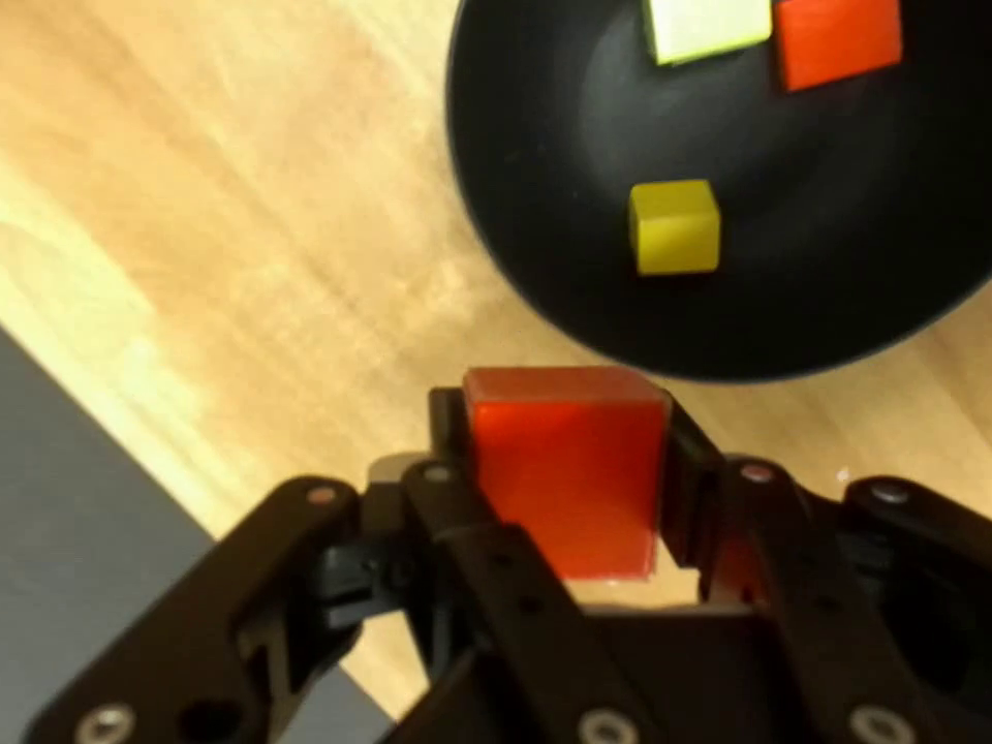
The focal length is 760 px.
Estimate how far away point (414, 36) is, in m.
0.284
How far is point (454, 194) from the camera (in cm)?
30.1
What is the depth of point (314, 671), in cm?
11.3
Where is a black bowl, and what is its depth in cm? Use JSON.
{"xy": [547, 207], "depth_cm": 27.4}
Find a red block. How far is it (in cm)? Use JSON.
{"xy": [837, 40], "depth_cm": 24.1}
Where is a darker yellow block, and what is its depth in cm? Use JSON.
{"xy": [676, 229], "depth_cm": 26.6}
